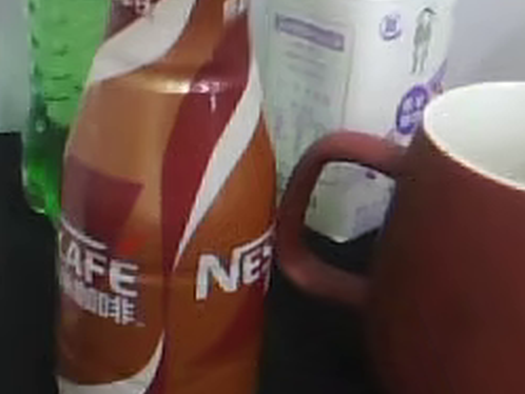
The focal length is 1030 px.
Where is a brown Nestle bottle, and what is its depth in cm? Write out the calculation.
Location: (169, 148)
Edge pixels: (72, 126), (267, 135)
Span in the image = √((267 − 72)² + (135 − 126)²) = 195 px
Real span ≈ 4.7 cm
Distance = focal length × real span / span in the image = 1030 × 4.7 / 195 = 24.8 cm
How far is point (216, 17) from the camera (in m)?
0.23
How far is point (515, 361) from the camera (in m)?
0.26
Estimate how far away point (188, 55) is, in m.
0.23
